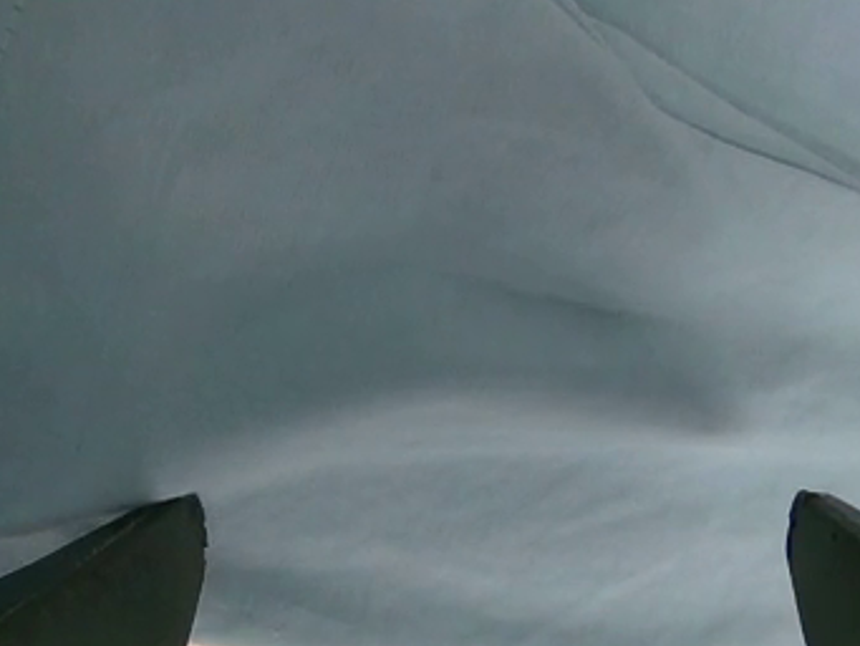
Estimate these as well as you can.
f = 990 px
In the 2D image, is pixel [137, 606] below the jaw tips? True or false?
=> True.
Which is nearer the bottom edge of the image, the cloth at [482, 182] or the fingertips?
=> The fingertips.
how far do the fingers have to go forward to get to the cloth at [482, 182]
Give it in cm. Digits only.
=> 3.9
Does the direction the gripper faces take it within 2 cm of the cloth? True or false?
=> False.
